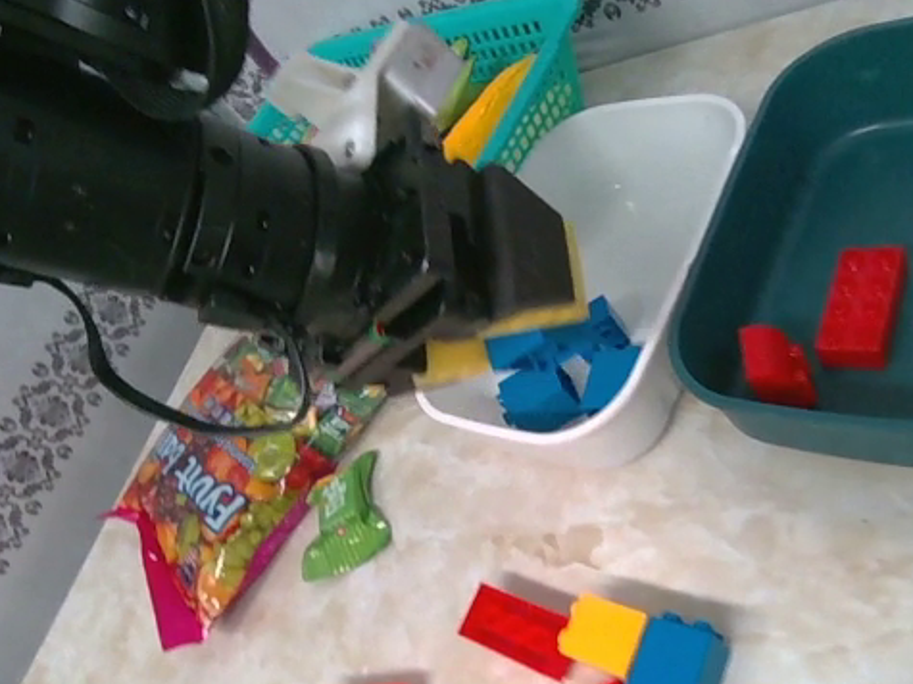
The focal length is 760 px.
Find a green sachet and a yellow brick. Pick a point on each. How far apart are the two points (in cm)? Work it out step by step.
Green sachet: pixel (352, 527), depth ≈ 52.0 cm
Yellow brick: pixel (600, 636), depth ≈ 36.5 cm
Gap in the image plane ≈ 16.0 cm
Depth gap = 52.0 − 36.5 = 15.5 cm
Total distance = √(gap in the image plane² + depth gap²) = √(16.0² + 15.5²) = 22.3 cm
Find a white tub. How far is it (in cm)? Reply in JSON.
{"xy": [635, 171], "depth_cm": 52.9}
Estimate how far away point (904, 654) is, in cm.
32.3
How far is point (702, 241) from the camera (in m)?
0.40
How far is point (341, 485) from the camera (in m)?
0.53
